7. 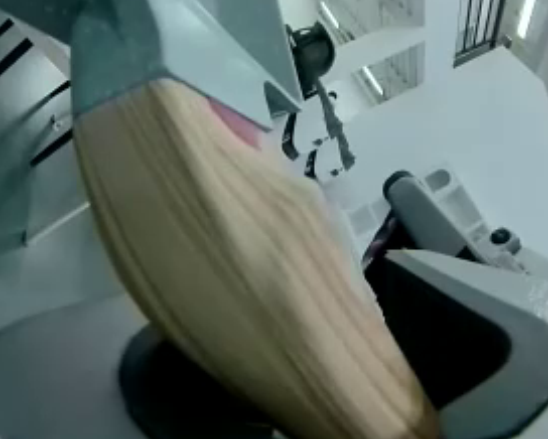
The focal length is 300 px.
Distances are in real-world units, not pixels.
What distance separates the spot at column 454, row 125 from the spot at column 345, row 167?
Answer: about 4.4 ft
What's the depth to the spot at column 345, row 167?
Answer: about 9.6 ft
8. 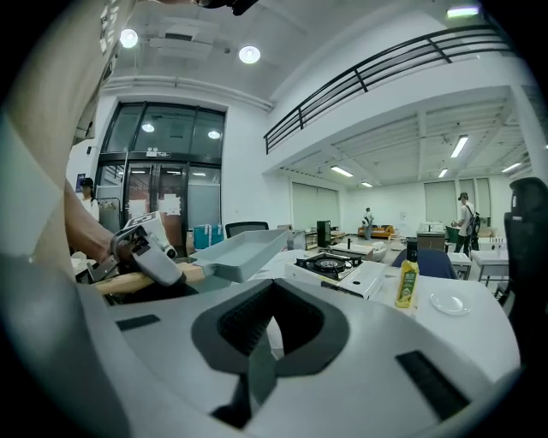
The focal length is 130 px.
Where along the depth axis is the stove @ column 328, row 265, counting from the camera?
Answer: about 1.5 ft
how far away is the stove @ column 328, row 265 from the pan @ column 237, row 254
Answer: about 1.1 ft
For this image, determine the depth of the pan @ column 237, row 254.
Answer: about 1.1 ft
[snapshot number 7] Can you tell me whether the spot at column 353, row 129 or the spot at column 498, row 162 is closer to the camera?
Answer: the spot at column 498, row 162
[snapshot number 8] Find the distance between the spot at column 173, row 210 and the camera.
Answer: about 9.1 ft
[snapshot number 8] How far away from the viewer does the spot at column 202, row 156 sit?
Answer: about 10.2 ft
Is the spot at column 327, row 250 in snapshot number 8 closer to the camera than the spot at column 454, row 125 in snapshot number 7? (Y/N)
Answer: N
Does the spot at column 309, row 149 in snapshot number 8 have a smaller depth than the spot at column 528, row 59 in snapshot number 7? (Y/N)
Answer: Y
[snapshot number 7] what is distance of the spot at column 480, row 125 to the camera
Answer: about 8.9 ft
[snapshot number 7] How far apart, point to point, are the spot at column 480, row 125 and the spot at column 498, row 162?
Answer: about 1.6 ft
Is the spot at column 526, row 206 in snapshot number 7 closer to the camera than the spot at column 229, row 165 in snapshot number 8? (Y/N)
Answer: Y
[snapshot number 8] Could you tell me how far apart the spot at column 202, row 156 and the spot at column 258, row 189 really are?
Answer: about 6.2 ft
